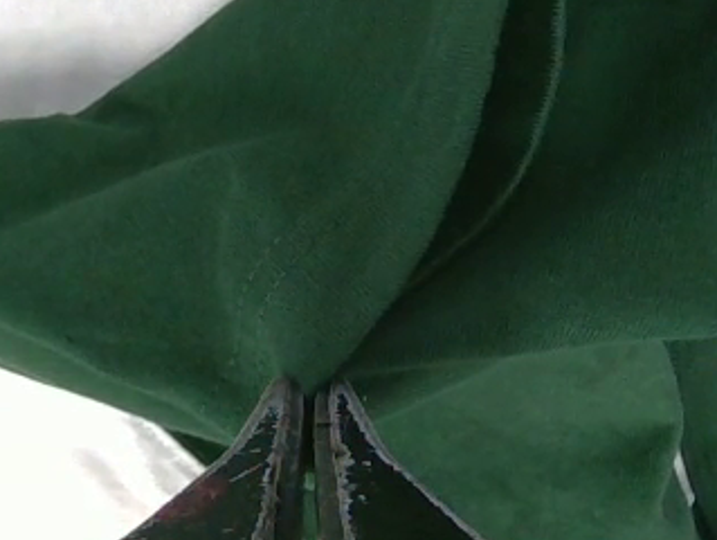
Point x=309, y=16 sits seventeen centimetres from the camera.
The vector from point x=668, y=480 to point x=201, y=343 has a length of thirteen centimetres.
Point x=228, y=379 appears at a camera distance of eighteen centimetres.
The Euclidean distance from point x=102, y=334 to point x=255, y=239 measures four centimetres.
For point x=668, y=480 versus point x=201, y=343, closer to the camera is point x=201, y=343.
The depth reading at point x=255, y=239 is seventeen centimetres.
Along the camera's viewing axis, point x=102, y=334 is eighteen centimetres out.
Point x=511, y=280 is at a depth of sixteen centimetres.
